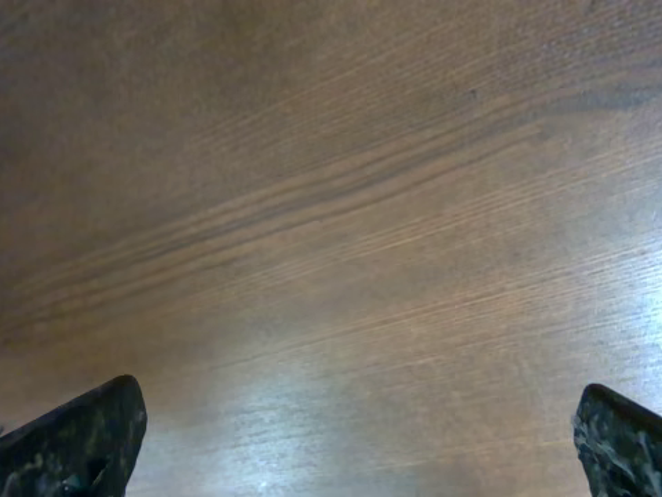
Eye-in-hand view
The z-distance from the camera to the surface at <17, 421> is 40.9 cm.
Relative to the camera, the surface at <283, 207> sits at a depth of 26.8 cm.
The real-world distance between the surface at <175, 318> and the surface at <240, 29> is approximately 19.2 cm.
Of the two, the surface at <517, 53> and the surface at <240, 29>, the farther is the surface at <240, 29>.
